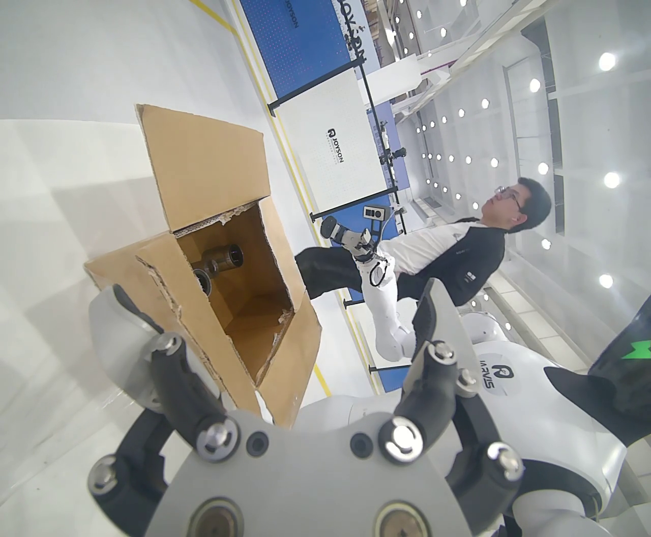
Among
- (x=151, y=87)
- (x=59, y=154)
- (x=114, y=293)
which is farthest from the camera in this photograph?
(x=151, y=87)

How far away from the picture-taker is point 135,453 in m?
0.07

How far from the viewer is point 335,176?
3.00m

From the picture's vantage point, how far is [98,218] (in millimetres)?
331

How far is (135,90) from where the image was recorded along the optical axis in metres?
1.18

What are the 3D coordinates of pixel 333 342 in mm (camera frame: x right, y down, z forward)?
(289, 887, 3082)

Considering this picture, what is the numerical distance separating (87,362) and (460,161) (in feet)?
26.83

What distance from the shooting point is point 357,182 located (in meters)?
2.99

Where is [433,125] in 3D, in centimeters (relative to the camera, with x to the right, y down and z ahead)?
(350.0, -421.7, 678.3)

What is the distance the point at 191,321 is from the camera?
0.882 feet

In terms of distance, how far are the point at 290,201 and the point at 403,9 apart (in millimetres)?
5989

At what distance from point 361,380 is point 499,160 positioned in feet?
18.31

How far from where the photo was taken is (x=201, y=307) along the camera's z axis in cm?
28.3

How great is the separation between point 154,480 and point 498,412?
1.559 ft

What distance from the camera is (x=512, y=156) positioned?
4805mm

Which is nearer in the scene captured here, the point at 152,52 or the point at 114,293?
the point at 114,293

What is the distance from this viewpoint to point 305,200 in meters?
3.22

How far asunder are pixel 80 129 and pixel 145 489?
0.48 metres

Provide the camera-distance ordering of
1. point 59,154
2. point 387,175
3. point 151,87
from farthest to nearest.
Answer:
point 387,175 > point 151,87 > point 59,154

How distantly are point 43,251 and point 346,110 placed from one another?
3037 millimetres

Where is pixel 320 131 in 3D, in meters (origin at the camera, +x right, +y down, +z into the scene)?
(0.105, -1.640, 2.788)

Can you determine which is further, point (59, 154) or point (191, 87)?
point (191, 87)

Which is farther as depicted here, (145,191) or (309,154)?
(309,154)
